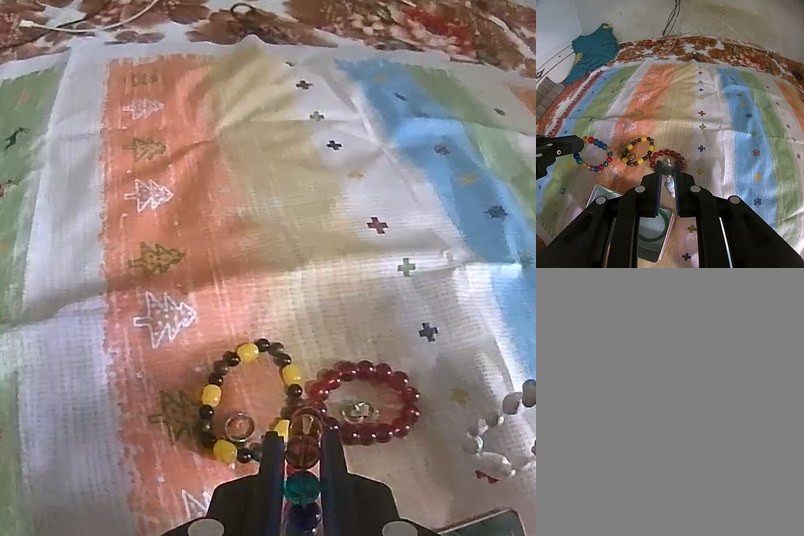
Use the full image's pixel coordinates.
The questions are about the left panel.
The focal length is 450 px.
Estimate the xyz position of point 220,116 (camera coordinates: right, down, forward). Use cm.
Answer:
(-5.1, -16.1, 45.8)

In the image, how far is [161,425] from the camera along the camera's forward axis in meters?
0.26

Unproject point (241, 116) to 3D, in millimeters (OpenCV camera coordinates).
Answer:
(-30, -162, 462)

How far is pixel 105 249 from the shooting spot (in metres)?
0.33

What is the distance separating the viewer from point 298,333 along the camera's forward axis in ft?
1.02

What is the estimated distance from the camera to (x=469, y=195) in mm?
434

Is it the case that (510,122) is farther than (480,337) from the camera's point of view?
Yes

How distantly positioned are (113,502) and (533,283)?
0.39 meters

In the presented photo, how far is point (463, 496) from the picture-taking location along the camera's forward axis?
245 millimetres

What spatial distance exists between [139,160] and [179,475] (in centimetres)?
28.1

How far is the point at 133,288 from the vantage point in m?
0.31

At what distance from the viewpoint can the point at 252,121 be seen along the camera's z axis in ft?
1.50

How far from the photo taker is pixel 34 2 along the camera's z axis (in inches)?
23.69

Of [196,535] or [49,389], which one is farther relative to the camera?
[49,389]

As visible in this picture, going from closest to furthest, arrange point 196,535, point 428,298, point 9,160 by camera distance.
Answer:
point 196,535 → point 428,298 → point 9,160

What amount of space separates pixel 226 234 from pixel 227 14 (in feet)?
1.55

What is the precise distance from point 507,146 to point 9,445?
63.1 centimetres
